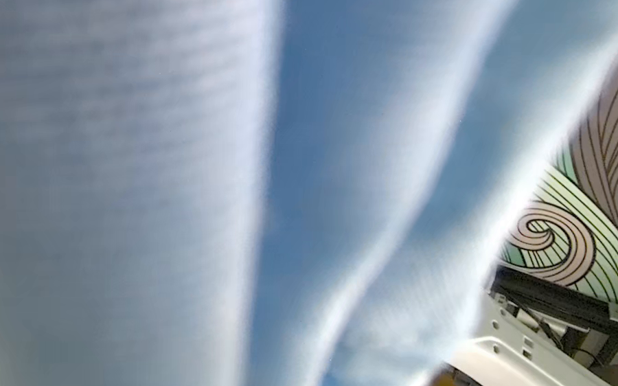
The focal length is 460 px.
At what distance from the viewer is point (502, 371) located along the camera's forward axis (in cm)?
45.4

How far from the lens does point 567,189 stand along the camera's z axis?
74.9 cm

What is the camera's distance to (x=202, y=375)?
0.259 ft

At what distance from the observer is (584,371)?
47.1 cm

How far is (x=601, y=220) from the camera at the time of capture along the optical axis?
75.8 centimetres

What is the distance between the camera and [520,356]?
0.452 m
